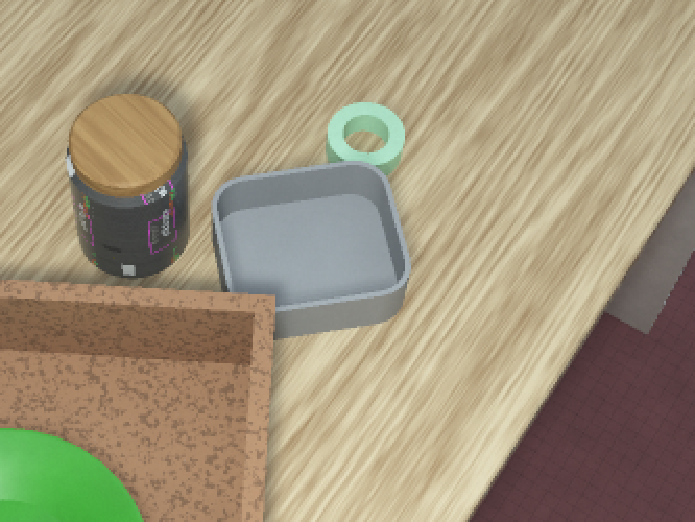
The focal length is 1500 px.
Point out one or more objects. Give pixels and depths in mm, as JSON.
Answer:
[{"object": "jar", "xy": [130, 184], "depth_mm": 903}]

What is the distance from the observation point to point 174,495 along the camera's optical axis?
0.92 meters

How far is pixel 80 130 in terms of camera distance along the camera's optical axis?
0.92 metres

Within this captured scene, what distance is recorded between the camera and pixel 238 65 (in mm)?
1095

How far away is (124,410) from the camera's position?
37.27 inches

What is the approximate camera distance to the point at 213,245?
39.75 inches

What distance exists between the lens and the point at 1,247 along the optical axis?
3.294 ft

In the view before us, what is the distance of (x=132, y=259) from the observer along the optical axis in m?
0.97

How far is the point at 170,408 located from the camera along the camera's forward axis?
95.0 cm

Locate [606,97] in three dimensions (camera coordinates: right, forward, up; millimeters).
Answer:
(183, 1103, 116)

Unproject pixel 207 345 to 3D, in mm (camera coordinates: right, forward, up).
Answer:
(-89, 948, -54)
